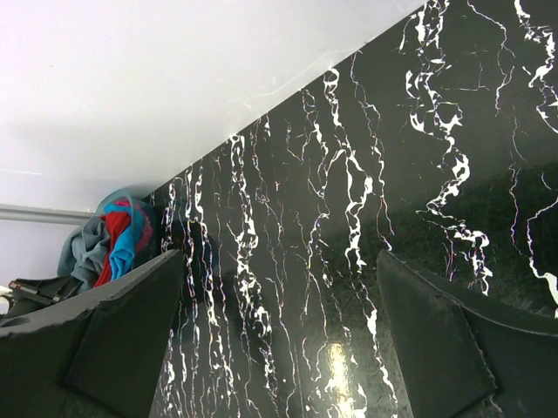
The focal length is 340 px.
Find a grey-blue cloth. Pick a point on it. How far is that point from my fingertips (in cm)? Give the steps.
Where the fingertips would meet: pixel (278, 257), depth ≈ 14.9 cm
Grey-blue cloth: pixel (85, 246), depth ≈ 67.6 cm
Ahead = object depth − fingertip depth = 67.6 − 14.9 = 52.7 cm
Right of the fingertips ≈ -39.0 cm
Down from the fingertips ≈ 4.7 cm
Total distance = √(ahead² + right² + down²) = √(52.7² + (-39.0)² + 4.7²) = 65.7 cm
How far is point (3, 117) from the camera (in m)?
0.486
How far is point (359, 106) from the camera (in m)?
0.440
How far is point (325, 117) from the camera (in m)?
0.477
